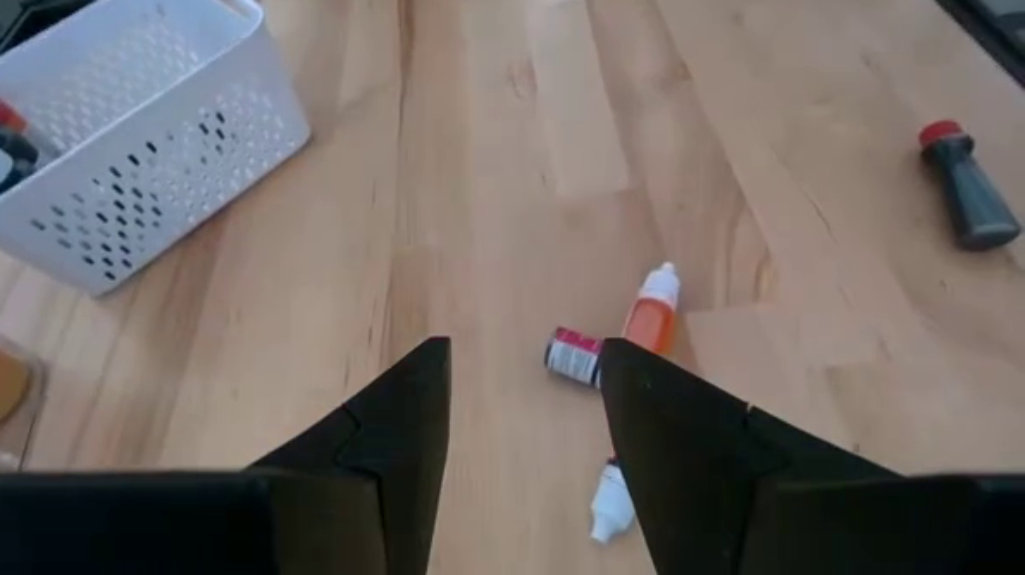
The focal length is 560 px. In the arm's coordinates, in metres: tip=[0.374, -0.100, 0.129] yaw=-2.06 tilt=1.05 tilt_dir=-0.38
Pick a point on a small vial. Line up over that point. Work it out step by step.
Small vial: pixel (571, 357)
Going straight down, the gripper lands at: (571, 539)
Gap right in the image ≈ 0.008 m
Gap up in the image ≈ 0.066 m
Image right, in the arm's axes = (cos(yaw), sin(yaw)) = (cos(-2.06), sin(-2.06)) = (-0.470, -0.883)
Image up, in the arm's axes = (-sin(yaw), cos(yaw)) = (0.883, -0.470)
Move = gap right × image right + gap up × image up = 0.008 × (-0.470, -0.883) + 0.066 × (0.883, -0.470) = (0.055, -0.038) m
New position = tip + move = (0.374, -0.100) + (0.055, -0.038) = (0.429, -0.138) m
Length of the move = √(0.055² + (-0.038)²) = 0.067 m
Lined up to begin with (within 0.02 m)? 0.067 ≥ 0.02, so no
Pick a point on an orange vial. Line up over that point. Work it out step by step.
Orange vial: pixel (648, 331)
Going straight down, the gripper lands at: (571, 539)
Gap right in the image ≈ 0.041 m
Gap up in the image ≈ 0.074 m
Image right, in the arm's axes = (cos(yaw), sin(yaw)) = (cos(-2.06), sin(-2.06)) = (-0.470, -0.883)
Image up, in the arm's axes = (-sin(yaw), cos(yaw)) = (0.883, -0.470)
Move = gap right × image right + gap up × image up = 0.041 × (-0.470, -0.883) + 0.074 × (0.883, -0.470) = (0.046, -0.071) m
New position = tip + move = (0.374, -0.100) + (0.046, -0.071) = (0.420, -0.171) m
Length of the move = √(0.046² + (-0.071)²) = 0.085 m
Lined up to begin with (within 0.02 m)? 0.085 ≥ 0.02, so no
